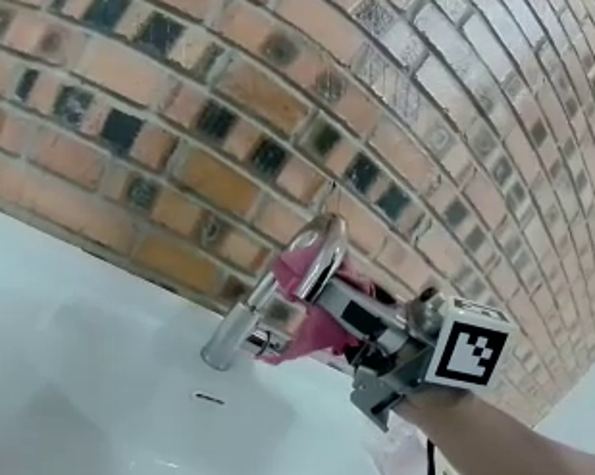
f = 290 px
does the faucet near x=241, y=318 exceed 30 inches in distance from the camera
Nope

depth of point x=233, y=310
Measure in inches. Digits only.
14.2

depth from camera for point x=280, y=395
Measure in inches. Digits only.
15.5

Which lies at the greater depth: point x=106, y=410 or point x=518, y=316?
point x=518, y=316

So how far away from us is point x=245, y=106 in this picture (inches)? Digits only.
14.5

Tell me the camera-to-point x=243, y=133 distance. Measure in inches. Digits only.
14.8

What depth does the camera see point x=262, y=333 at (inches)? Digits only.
14.7

